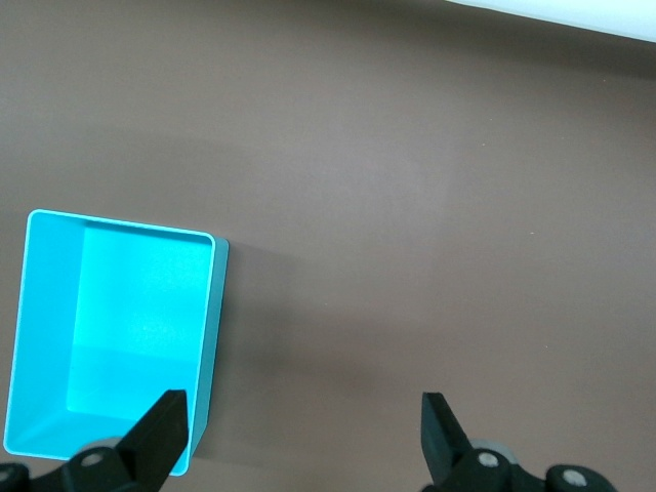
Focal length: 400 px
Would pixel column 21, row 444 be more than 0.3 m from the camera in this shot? yes
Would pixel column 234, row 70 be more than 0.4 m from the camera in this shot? yes
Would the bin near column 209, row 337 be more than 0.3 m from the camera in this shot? yes
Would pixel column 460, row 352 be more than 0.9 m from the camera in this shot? no
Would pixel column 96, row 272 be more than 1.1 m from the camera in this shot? no
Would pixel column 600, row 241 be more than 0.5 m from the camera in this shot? yes
